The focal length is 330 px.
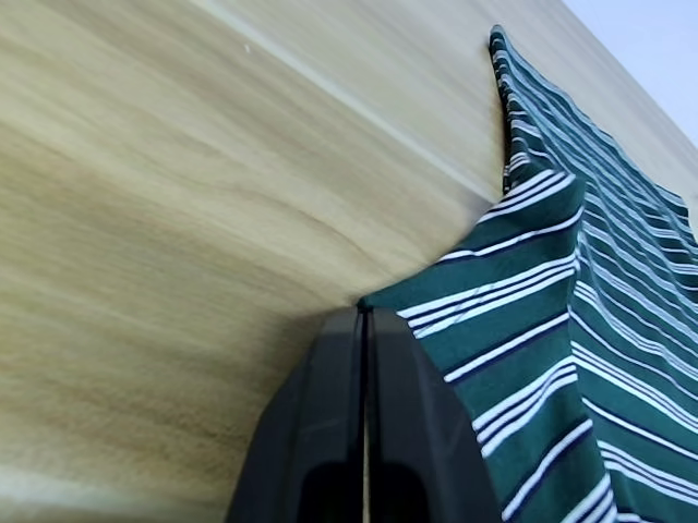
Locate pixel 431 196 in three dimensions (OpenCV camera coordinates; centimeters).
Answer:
(3.6, -4.0, 15.1)

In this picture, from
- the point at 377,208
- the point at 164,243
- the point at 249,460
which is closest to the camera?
the point at 249,460

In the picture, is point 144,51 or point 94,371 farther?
point 144,51

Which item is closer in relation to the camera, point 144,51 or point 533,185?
point 144,51

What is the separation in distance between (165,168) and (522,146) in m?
0.20

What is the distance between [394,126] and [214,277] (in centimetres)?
11.6

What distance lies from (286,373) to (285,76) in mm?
115

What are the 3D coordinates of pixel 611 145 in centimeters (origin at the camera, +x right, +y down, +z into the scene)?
(23.2, -12.4, 29.8)

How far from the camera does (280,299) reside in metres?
0.09

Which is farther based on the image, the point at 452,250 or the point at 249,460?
the point at 452,250

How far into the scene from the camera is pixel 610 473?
12.3 centimetres

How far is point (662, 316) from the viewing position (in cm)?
20.8

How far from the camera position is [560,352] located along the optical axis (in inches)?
5.02

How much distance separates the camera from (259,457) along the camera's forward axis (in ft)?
0.18

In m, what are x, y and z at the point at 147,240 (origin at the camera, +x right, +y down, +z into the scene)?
(-0.050, -0.010, 0.081)

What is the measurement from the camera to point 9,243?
6.7 cm

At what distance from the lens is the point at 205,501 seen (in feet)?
0.22

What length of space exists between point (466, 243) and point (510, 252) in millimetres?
20

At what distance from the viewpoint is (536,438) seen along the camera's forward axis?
4.24 inches

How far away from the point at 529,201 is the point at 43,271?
0.562ft

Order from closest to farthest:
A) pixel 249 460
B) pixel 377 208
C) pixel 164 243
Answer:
pixel 249 460
pixel 164 243
pixel 377 208

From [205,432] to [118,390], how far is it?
2.0 centimetres

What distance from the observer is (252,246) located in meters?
0.10
